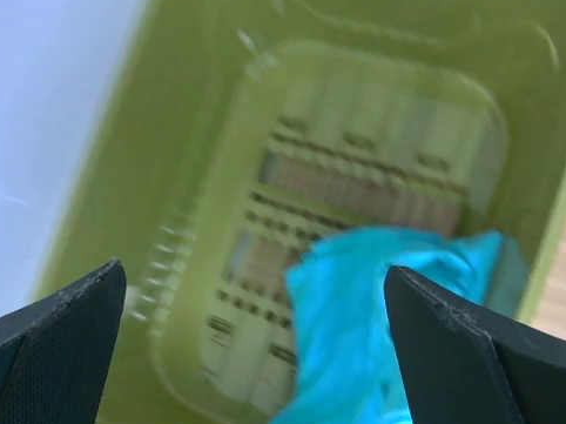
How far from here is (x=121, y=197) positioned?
0.32m

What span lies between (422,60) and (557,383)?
13.79 inches

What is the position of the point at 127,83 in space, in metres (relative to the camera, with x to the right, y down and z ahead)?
(-0.100, -0.082, 0.292)

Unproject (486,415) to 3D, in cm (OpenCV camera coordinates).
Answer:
(3.8, 3.8, 8.5)

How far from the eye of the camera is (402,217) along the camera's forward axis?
1.280 ft

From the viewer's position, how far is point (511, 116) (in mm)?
361

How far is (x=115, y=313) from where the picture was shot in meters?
0.14

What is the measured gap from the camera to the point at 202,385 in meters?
0.40

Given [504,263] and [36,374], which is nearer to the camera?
[36,374]

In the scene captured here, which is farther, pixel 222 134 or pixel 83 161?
pixel 222 134

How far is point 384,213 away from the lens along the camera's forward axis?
39.4 cm

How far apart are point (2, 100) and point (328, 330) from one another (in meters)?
0.26

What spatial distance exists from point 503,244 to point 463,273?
0.03 meters

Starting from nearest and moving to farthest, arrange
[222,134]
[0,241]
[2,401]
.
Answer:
[2,401]
[0,241]
[222,134]

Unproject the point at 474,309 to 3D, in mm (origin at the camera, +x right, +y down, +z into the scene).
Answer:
(44, 22, 106)

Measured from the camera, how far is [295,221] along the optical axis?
0.41 meters

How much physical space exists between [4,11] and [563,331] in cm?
43.3

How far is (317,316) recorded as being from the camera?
14.24 inches

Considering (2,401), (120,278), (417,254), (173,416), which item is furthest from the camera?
(173,416)

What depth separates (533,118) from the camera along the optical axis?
1.053ft

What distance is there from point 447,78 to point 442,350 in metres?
0.33

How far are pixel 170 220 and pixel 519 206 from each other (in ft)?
0.86

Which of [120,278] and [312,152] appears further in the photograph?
[312,152]
